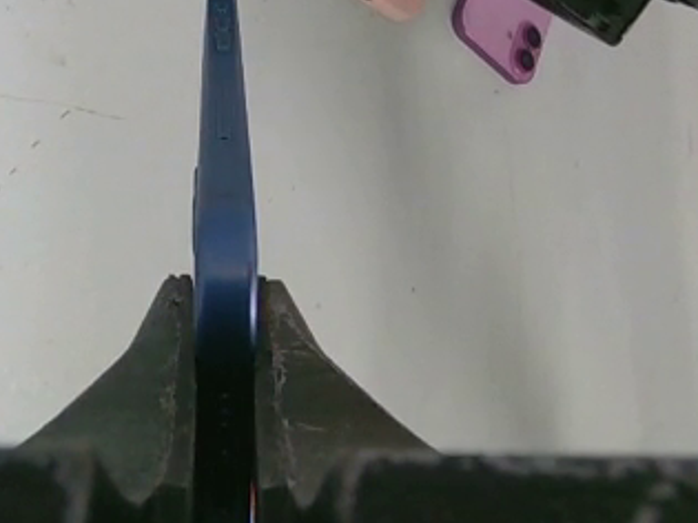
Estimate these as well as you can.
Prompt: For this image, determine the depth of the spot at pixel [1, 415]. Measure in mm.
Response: 341mm.

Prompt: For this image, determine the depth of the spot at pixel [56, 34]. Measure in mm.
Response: 358mm.

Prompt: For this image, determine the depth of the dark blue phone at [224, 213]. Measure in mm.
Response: 105mm.

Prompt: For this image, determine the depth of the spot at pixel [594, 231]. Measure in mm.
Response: 594mm.

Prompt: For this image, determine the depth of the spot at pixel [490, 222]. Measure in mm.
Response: 530mm.

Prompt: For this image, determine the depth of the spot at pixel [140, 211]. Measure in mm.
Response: 383mm.

